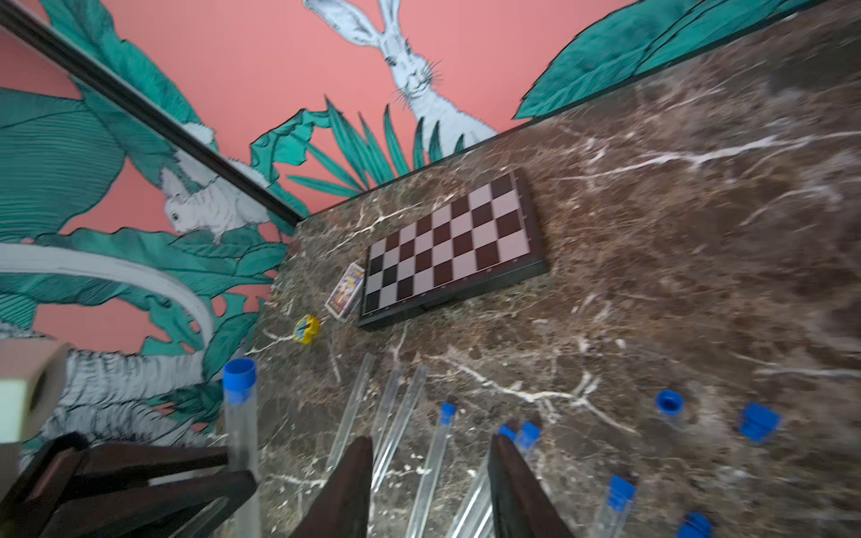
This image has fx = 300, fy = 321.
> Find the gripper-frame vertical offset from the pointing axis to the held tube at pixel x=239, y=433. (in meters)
0.059 metres down
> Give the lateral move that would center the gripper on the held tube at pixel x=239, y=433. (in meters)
0.104 metres to the left
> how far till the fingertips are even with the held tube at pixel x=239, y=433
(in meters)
Approximately 0.049 metres
